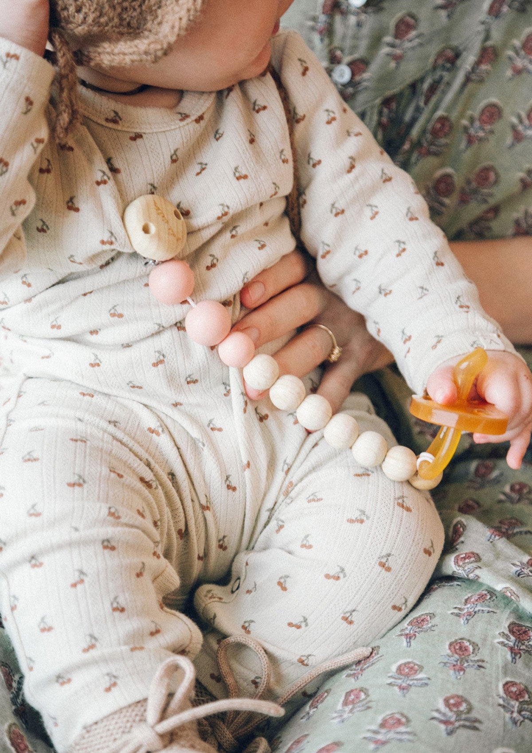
The width across the wooden bead at [155, 227] works out to 2.9 cm.
The estimated depth of the pink silicone bead at [172, 281] from the camera is 40.8 cm.
To grasp the pink silicone bead at [172, 281], the gripper must open about 1.9 cm.
From the image, the width of the amber pacifier is estimated at 3.9 cm.
The estimate for the length of the amber pacifier is 5.7 cm.
